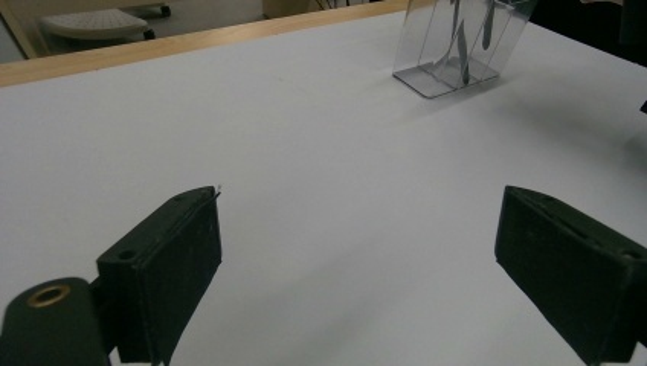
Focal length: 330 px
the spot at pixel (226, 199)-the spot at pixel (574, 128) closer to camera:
spot at pixel (226, 199)
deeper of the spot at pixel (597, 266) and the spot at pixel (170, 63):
spot at pixel (170, 63)
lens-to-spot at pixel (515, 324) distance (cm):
18.1
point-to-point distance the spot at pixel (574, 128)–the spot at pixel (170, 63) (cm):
41.2
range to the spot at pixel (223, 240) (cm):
20.3
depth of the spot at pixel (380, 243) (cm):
21.0
